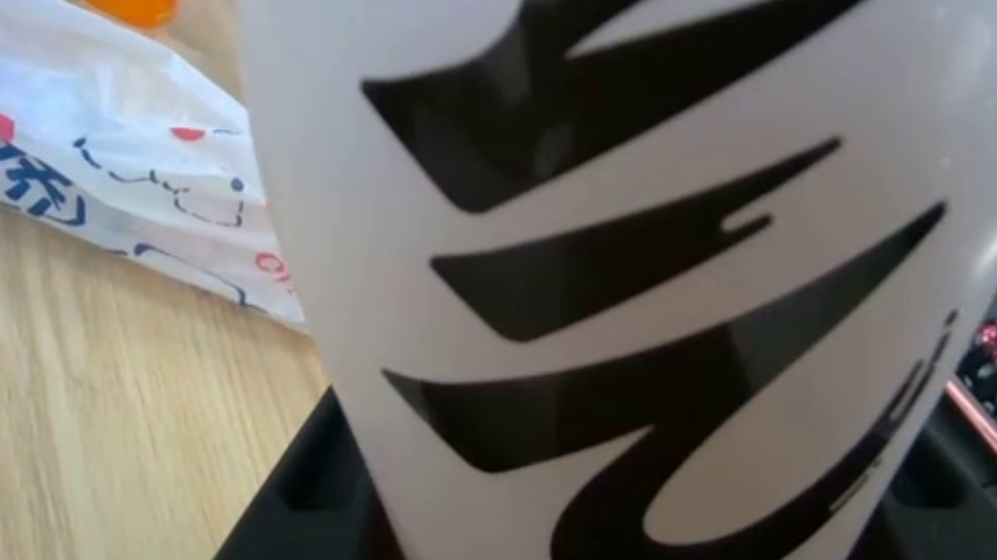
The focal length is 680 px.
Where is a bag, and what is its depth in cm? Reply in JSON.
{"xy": [54, 110], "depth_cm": 21.1}
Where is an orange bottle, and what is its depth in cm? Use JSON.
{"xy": [136, 5], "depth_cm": 32.2}
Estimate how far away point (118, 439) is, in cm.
20.5
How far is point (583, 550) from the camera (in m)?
0.068
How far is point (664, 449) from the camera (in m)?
0.060
